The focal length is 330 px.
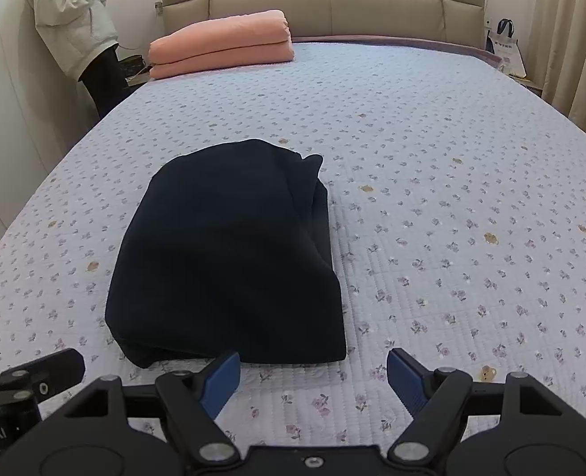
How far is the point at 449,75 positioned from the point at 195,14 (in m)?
1.413

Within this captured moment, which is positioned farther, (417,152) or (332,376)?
(417,152)

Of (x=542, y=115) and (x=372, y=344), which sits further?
(x=542, y=115)

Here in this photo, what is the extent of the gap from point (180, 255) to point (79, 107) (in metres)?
1.842

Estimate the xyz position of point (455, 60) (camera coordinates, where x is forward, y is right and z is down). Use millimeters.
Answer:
(1368, 801, -938)

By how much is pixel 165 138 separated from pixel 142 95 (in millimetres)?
569

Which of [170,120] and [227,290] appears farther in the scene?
[170,120]

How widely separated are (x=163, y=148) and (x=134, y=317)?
543mm

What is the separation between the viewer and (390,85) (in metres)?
0.976

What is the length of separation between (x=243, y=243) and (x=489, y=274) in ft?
1.072

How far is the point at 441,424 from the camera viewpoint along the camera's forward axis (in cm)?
5.8

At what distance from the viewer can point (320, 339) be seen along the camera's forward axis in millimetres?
316

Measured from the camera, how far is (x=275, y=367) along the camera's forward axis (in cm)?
32.7

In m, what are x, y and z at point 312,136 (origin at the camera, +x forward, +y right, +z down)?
(0.705, 0.041, -0.226)

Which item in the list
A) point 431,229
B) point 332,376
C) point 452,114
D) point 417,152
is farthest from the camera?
point 452,114

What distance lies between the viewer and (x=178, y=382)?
0.082 meters

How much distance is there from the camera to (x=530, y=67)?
1637mm

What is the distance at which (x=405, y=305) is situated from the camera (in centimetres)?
37.2

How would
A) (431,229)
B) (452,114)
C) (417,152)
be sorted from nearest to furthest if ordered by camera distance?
(431,229) < (417,152) < (452,114)

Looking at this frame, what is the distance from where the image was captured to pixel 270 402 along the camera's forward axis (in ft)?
0.980

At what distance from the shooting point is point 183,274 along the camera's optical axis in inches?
12.88

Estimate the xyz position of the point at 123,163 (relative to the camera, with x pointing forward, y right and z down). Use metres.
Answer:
(0.707, -0.408, -0.188)

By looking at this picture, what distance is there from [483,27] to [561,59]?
566 millimetres
